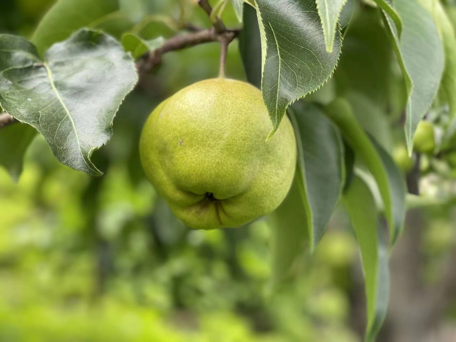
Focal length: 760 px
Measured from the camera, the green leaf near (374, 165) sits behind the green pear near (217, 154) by 63 millimetres.
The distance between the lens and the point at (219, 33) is 372 millimetres.
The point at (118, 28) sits 470 millimetres from the camera.
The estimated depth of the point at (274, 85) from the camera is 292 millimetres.
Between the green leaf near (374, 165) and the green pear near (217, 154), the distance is 99 millimetres.
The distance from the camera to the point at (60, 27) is 422 millimetres.
